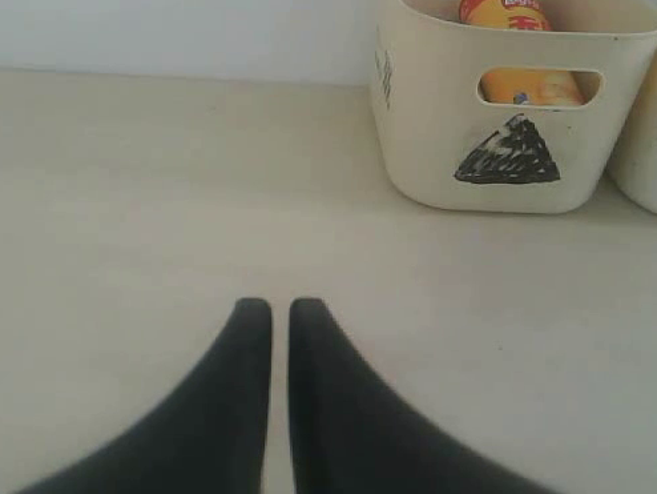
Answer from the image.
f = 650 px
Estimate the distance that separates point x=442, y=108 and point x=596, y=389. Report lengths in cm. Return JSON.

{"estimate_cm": 19.4}

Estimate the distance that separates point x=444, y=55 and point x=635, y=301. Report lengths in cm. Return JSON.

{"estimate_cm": 19.6}

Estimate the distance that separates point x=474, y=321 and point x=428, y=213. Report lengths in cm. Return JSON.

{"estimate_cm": 11.4}

